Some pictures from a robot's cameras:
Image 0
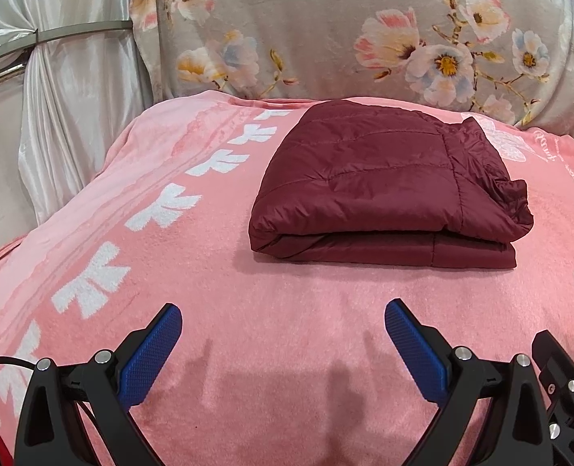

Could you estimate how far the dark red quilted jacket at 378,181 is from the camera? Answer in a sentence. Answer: Judging by eye, the dark red quilted jacket at 378,181 is 17.2 cm from the camera.
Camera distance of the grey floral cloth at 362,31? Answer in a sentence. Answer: The range from the camera to the grey floral cloth at 362,31 is 45.1 cm.
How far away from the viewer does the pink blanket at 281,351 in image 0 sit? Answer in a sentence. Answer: Along the camera's viewing axis, the pink blanket at 281,351 in image 0 is 14.5 cm out.
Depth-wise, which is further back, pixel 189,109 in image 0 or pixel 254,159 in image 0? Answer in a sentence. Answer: Seen from the camera, of pixel 189,109 in image 0 and pixel 254,159 in image 0 the further one is pixel 189,109 in image 0.
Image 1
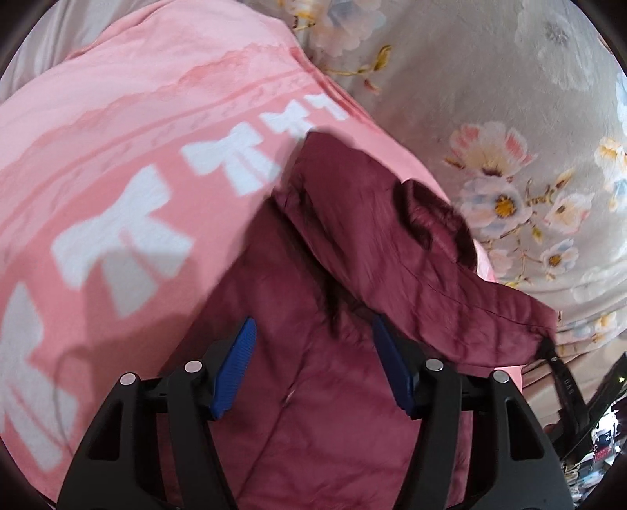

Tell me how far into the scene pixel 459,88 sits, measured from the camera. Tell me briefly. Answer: From the lens, pixel 459,88 is about 33.1 cm away.
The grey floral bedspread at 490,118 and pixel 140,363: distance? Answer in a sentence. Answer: In the real scene, the grey floral bedspread at 490,118 and pixel 140,363 are separated by 63.3 cm, point to point.
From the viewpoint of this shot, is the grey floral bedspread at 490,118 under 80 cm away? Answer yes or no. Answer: Yes.
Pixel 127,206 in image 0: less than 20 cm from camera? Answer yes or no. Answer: No.
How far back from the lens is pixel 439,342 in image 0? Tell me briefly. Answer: The depth at pixel 439,342 in image 0 is 7.1 cm.
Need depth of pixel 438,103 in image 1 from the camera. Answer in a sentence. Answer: From where the picture was taken, pixel 438,103 in image 1 is about 38.1 cm away.
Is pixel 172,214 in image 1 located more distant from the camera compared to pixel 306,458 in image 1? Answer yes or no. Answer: Yes.
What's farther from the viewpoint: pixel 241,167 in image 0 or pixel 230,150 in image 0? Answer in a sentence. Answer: Of pixel 241,167 in image 0 and pixel 230,150 in image 0, the one sitting further away is pixel 230,150 in image 0.
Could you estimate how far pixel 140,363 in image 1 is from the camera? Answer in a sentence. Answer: The distance between the lens and pixel 140,363 in image 1 is 10.7 cm.
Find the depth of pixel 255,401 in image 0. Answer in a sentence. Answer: From where the picture was taken, pixel 255,401 in image 0 is about 11.9 cm away.
